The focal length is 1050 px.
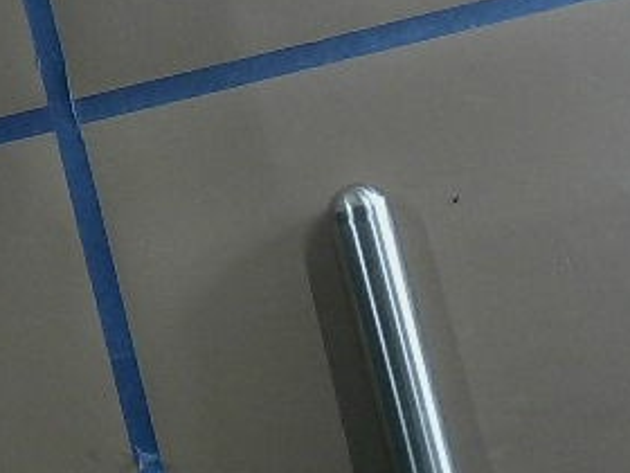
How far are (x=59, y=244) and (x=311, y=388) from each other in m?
0.108

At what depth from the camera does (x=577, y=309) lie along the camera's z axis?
40.0 centimetres

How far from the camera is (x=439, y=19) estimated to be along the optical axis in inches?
15.46

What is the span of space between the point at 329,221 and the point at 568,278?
93mm

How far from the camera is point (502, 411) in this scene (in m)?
0.402

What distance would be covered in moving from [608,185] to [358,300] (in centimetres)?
10.5

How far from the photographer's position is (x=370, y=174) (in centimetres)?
39.6

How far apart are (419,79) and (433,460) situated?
0.140 metres

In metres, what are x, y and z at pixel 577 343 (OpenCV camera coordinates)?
(0.099, 0.040, 0.401)

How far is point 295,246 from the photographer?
396mm

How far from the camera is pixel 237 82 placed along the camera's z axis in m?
0.392

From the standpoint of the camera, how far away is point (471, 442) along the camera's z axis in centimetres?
40.2

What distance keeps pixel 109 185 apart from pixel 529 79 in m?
0.164

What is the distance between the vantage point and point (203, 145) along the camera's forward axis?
0.394 m

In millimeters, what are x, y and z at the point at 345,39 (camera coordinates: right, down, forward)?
(11, -75, 392)

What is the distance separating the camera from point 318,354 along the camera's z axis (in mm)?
399

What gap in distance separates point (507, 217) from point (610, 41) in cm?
7.8

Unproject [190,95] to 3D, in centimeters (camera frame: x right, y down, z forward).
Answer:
(-4.7, -5.3, 39.2)
